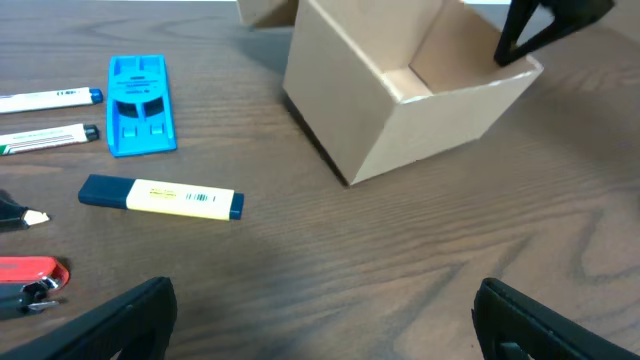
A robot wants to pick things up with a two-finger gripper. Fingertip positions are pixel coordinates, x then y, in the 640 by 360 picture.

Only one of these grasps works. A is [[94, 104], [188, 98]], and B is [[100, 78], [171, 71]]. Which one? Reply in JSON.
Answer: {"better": "A", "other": "off_balance"}

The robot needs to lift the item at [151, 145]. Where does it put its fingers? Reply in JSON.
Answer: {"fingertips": [[101, 107], [181, 100]]}

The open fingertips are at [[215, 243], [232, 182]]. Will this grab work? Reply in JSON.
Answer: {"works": false, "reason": "off_balance"}

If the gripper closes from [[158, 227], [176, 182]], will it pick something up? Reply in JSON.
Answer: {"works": true}

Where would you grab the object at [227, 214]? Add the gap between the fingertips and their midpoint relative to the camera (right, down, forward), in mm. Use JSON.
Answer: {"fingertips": [[151, 236], [178, 175]], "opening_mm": 60, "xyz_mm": [-121, 18, 251]}

